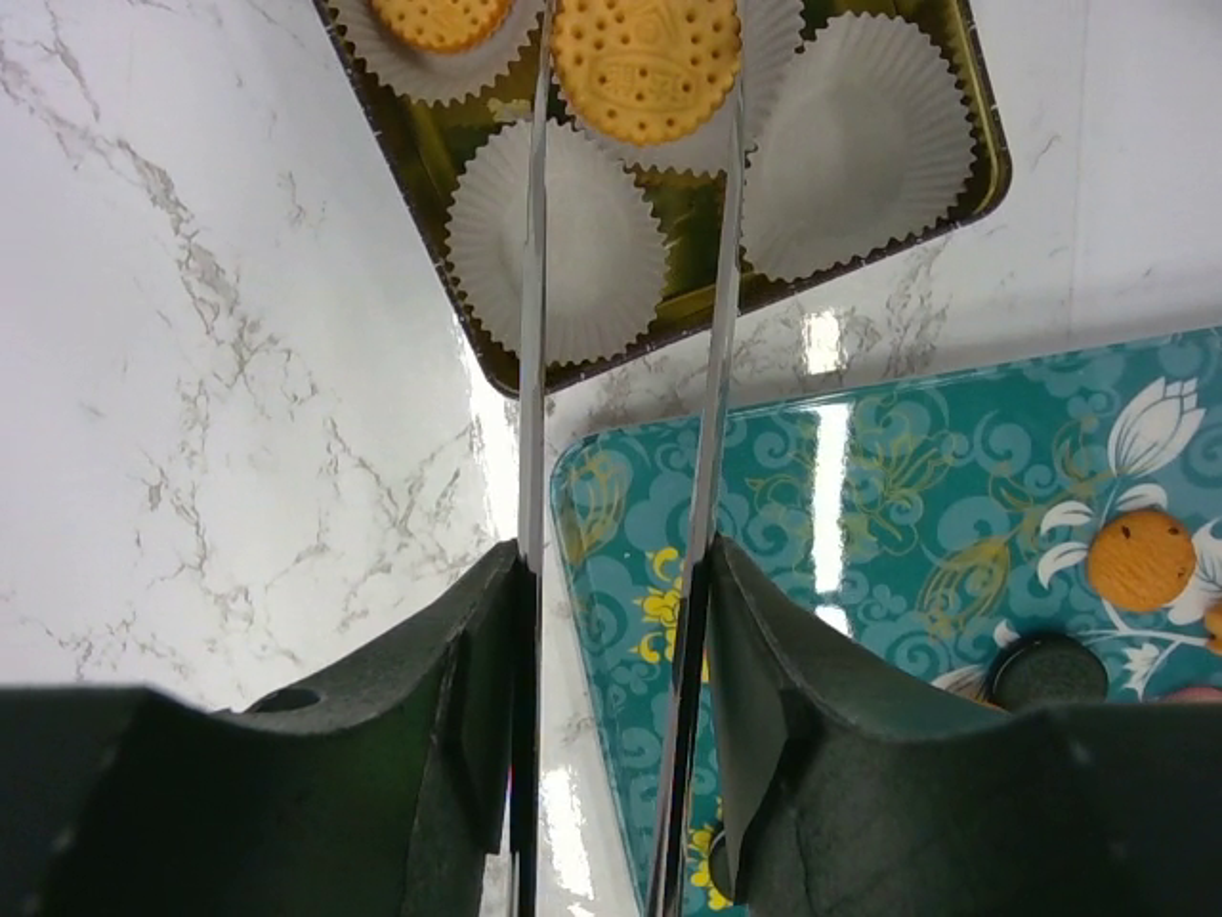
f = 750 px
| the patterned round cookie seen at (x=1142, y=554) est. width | 40 millimetres |
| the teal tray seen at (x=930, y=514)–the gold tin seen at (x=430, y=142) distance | 231 millimetres |
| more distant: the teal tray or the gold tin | the teal tray |
